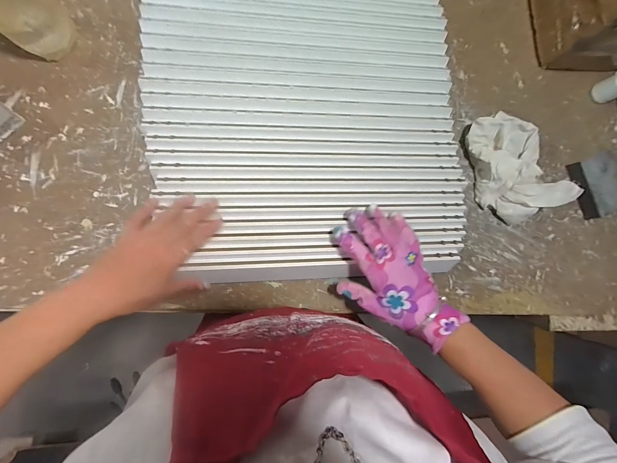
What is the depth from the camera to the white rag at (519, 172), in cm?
45.4
